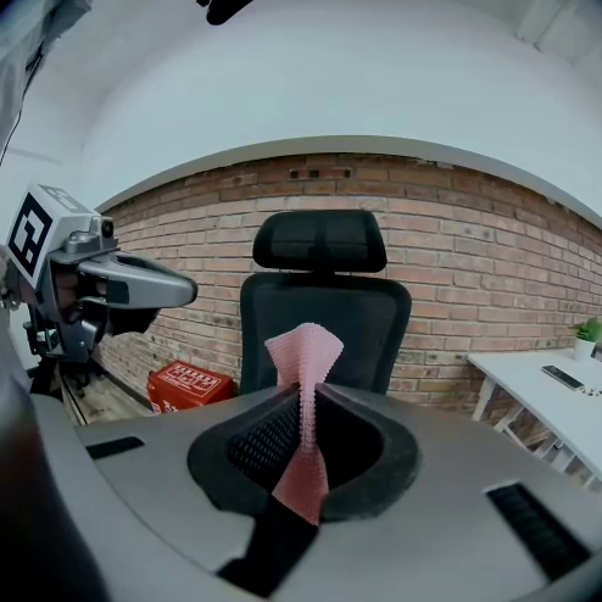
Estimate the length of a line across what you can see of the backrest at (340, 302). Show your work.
Physical span ≈ 53.3 cm
Endpoints: (240, 302), (410, 302)
Span in the image = 410 - 240 = 170 px
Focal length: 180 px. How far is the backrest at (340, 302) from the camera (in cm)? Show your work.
Distance from the camera = focal length · physical span / span in the image = 180 · 53.3 / 170 = 56.4 cm
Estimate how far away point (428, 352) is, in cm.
58.9
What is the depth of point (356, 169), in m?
0.59
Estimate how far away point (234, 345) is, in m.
0.76
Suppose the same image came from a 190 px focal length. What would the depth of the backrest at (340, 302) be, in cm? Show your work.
Distance from the camera = focal length · physical span / span in the image = 190 · 53.3 / 170 = 59.6 cm
